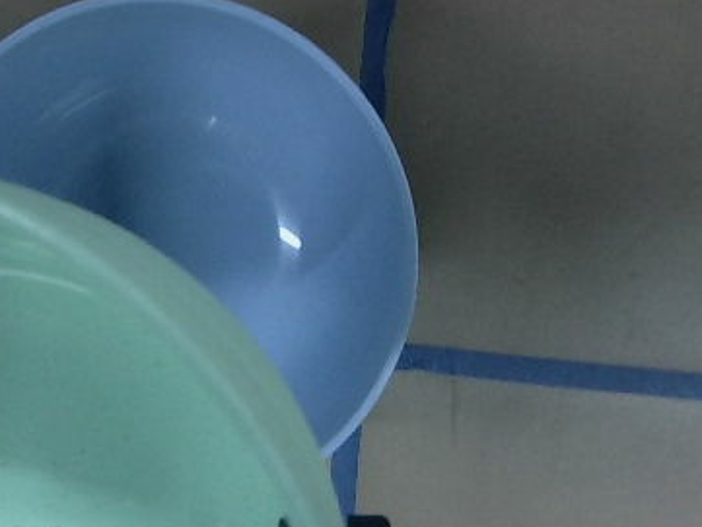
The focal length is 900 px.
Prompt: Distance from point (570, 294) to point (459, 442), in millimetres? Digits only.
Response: 62

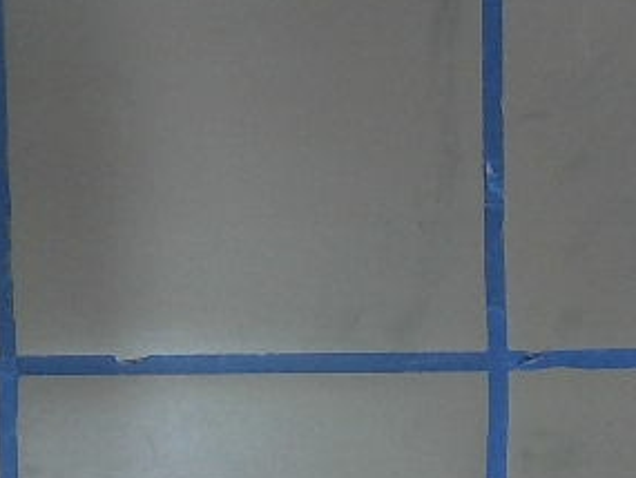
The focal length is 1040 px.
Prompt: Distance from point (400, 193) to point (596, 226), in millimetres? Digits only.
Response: 98

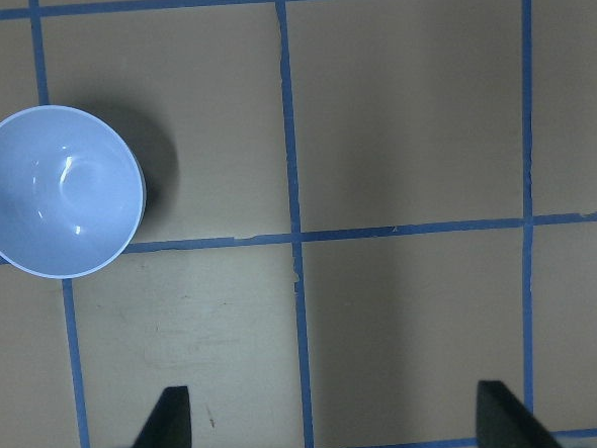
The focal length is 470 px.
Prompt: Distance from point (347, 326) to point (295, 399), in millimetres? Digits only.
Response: 98

